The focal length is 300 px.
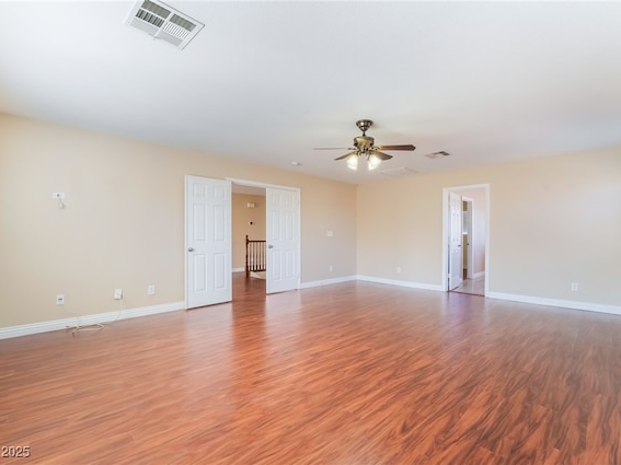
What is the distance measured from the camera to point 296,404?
2.22m

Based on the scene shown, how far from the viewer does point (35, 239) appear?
3.80m

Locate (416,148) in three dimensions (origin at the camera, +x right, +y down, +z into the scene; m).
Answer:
(1.68, -1.33, 4.64)

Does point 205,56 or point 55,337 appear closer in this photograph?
point 205,56

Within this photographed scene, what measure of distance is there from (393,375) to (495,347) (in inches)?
57.5

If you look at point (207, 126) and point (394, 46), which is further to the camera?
point (207, 126)

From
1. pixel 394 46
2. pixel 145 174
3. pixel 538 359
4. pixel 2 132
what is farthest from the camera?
pixel 145 174

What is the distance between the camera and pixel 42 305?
385cm

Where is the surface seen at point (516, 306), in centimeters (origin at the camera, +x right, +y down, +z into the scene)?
(354, 128, 502)

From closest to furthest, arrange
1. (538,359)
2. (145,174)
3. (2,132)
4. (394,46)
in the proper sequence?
1. (394,46)
2. (538,359)
3. (2,132)
4. (145,174)

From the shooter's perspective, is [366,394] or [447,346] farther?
[447,346]

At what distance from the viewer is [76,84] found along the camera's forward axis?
287cm

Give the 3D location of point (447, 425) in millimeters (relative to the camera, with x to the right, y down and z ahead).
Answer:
(910, 1275, 1948)

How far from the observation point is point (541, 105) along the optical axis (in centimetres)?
306

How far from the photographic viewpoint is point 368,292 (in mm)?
6356

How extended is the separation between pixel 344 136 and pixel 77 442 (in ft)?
13.0

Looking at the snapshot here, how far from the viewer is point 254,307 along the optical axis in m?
5.12

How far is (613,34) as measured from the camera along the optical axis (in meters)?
1.96

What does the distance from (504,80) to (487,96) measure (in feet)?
1.04

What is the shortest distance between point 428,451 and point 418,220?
224 inches

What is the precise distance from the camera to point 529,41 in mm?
2057

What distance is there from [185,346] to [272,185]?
3.68m

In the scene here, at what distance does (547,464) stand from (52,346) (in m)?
4.54
